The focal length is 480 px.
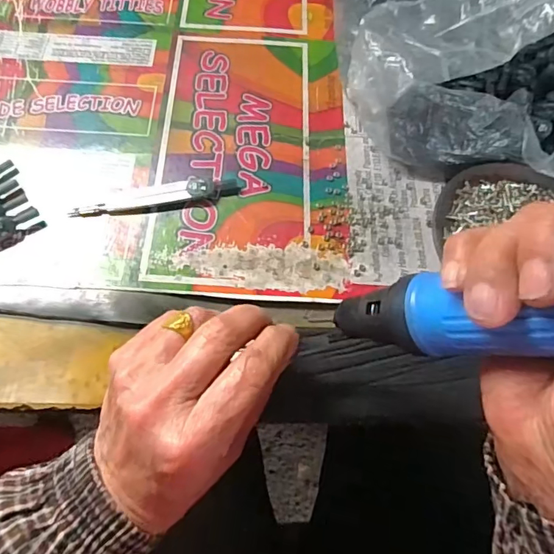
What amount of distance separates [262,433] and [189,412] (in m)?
0.736

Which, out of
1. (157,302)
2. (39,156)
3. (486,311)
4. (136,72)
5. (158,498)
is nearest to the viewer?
(486,311)

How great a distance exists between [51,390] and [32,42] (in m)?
0.278

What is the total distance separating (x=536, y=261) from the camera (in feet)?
0.498

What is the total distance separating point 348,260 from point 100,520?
0.196 m

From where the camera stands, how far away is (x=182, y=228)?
31.4cm

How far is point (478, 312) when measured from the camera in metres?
0.162

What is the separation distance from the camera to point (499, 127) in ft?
1.042

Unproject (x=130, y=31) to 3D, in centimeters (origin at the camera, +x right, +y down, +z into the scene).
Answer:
(-12.2, -20.5, 36.9)

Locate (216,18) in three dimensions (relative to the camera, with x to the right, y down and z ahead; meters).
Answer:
(-0.052, -0.223, 0.383)

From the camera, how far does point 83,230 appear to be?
309mm

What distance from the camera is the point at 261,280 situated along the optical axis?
305 mm

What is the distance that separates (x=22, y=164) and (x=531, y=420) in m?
0.327

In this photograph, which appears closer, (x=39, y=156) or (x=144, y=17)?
(x=39, y=156)

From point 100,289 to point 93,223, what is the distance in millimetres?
50

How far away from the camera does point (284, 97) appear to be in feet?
1.180

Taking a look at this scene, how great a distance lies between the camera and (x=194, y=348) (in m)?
0.217

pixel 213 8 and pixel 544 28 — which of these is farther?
pixel 213 8

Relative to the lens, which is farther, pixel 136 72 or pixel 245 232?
pixel 136 72

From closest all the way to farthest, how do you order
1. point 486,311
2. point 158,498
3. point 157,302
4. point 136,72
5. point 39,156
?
point 486,311, point 158,498, point 157,302, point 39,156, point 136,72

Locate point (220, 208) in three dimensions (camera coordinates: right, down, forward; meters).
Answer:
(-0.039, -0.048, 0.323)

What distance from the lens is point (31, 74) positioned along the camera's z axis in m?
0.349

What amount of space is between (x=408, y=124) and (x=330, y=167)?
0.061 metres
